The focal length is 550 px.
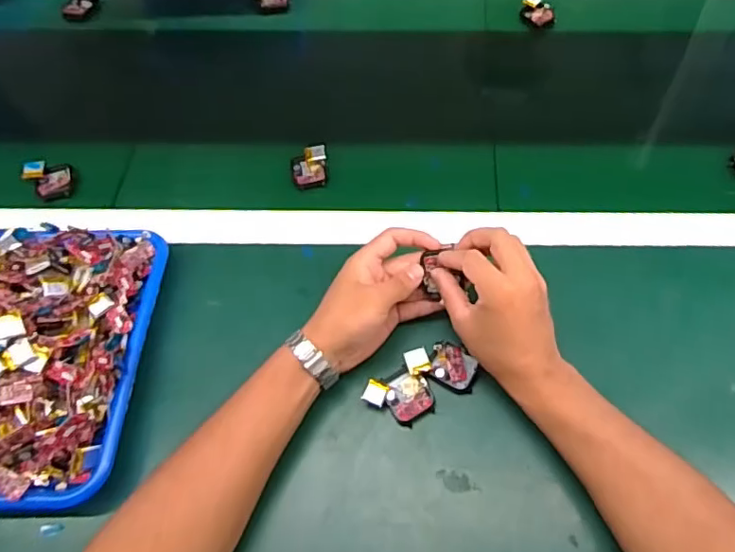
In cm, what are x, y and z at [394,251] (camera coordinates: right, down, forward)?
(2.5, -2.1, 47.6)

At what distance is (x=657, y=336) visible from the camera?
18.29 inches

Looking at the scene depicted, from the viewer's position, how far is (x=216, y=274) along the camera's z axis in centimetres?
54.9

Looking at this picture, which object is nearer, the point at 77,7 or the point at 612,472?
the point at 612,472

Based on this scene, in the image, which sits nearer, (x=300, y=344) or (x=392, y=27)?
(x=300, y=344)

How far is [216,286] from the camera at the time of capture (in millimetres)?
545

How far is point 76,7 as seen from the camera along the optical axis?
78.3 centimetres

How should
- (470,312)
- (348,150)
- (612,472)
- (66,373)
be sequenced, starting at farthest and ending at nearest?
(348,150)
(66,373)
(470,312)
(612,472)

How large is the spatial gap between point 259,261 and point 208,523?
9.59 inches

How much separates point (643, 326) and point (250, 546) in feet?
1.218

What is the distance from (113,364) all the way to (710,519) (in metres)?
0.456

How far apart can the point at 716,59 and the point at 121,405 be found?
91.8cm

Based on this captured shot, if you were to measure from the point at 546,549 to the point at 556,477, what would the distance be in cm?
5.3

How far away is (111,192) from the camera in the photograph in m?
0.634

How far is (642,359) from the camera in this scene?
0.459 m

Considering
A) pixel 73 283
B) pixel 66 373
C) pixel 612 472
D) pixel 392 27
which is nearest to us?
pixel 612 472

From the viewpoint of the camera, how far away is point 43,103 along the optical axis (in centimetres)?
173.9

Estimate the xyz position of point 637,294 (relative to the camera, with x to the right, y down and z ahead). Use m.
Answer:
(0.250, 0.018, 0.484)

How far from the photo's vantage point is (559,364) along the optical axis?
417 mm

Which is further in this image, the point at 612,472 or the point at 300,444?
the point at 300,444

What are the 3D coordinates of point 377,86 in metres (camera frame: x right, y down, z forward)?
(0.018, -0.280, 0.820)

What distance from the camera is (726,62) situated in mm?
784

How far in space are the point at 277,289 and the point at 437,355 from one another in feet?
0.563
